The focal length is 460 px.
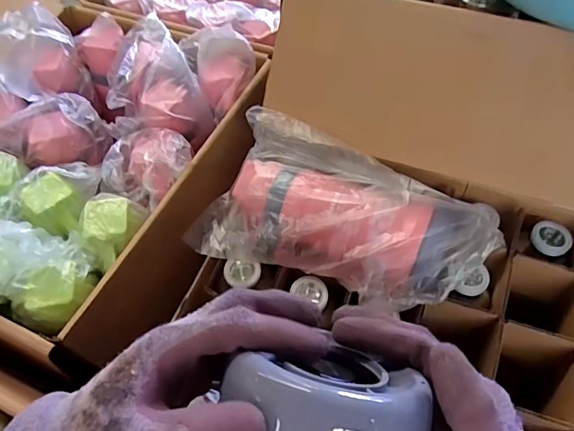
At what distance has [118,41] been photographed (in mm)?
894

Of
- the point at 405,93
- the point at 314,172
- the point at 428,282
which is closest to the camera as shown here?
the point at 428,282

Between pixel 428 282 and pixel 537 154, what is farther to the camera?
pixel 537 154

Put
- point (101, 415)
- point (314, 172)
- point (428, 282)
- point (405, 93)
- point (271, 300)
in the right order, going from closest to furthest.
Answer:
point (101, 415) < point (271, 300) < point (428, 282) < point (314, 172) < point (405, 93)

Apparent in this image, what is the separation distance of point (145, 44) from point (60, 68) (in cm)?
16.8

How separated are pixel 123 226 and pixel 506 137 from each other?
0.568 metres

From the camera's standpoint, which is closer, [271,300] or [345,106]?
[271,300]

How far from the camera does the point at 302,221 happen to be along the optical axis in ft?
1.989

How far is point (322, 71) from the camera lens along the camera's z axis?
0.697 m

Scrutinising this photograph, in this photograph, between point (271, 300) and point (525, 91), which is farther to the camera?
point (525, 91)

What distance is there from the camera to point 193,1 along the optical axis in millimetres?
936

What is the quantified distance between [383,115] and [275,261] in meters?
0.290

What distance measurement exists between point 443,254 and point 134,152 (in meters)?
0.489

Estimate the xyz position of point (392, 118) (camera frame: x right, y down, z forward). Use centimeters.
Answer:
(16.5, -15.2, 72.0)

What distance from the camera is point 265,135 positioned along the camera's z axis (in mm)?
682

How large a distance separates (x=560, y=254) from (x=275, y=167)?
43.2 centimetres

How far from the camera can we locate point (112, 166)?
708 millimetres

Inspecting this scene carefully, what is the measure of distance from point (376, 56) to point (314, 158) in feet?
0.599

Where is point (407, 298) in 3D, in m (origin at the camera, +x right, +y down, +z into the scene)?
(0.146, 0.101, 0.558)

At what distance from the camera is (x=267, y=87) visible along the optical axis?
68.4 centimetres

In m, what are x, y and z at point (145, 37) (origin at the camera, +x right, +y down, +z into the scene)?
(-0.263, -0.330, 0.854)

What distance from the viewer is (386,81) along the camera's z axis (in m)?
0.703

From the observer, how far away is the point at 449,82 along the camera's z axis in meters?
0.685
